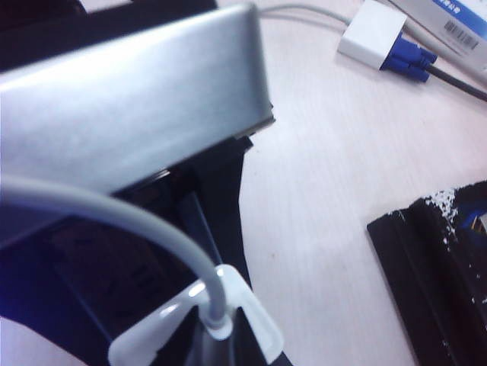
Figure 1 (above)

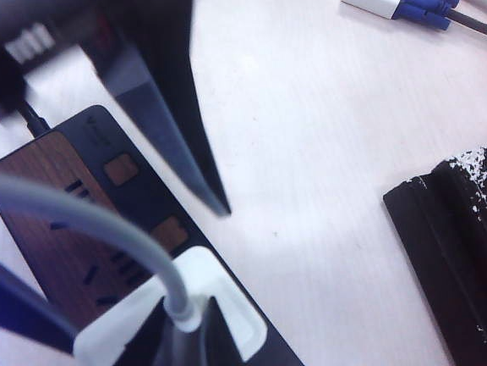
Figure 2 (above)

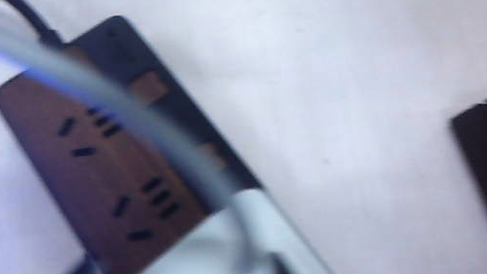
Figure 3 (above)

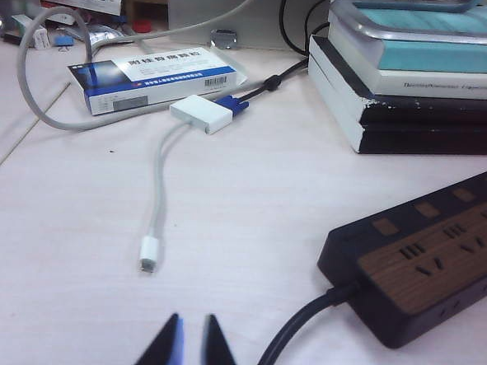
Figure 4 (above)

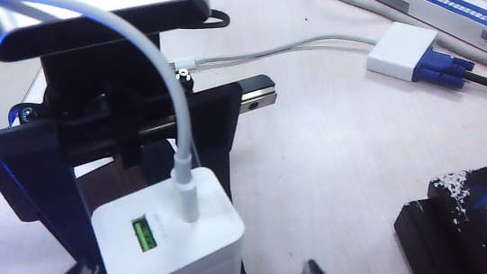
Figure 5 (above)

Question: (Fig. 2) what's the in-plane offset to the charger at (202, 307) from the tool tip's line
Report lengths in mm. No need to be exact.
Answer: Roughly 4 mm to the right and 1 mm up.

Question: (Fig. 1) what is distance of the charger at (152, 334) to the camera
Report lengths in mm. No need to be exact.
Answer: The charger at (152, 334) sits about 95 mm away.

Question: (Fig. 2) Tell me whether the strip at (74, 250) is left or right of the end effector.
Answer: left

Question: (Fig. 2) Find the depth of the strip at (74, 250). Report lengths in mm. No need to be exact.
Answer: It's roughly 167 mm from the lens.

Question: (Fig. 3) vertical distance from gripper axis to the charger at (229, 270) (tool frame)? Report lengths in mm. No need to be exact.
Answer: 55 mm down in the tool frame.

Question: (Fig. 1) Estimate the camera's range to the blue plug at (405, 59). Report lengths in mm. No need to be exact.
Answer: It's about 254 mm away.

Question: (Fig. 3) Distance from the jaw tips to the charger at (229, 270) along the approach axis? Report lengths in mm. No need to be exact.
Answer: The charger at (229, 270): 40 mm.

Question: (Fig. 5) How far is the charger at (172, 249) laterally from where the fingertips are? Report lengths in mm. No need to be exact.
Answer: Looks like 12 mm to the left.

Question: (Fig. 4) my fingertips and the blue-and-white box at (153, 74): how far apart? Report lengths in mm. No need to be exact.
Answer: Roughly 404 mm.

